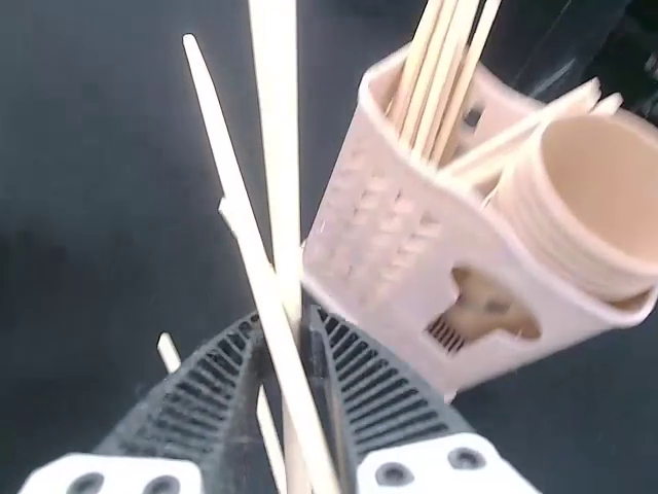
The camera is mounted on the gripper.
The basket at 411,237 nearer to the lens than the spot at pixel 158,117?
yes
